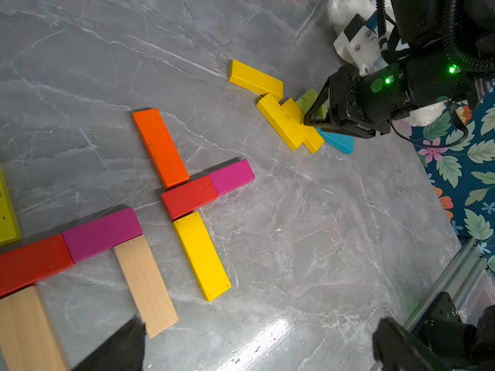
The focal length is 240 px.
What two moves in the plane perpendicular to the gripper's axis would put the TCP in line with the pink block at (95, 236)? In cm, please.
Shift 16.0 cm left and 4.7 cm down.
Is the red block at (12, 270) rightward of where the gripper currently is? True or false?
false
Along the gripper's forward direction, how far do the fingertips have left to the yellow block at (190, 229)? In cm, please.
16.0 cm.
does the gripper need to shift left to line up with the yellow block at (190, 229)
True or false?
true
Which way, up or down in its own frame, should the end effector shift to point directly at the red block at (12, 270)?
Move down.
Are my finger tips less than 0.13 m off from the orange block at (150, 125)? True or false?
false
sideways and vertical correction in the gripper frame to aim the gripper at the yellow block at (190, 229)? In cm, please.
Go 8.4 cm left and 6.6 cm down.
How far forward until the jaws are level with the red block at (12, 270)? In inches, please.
Around 3.3 in forward.
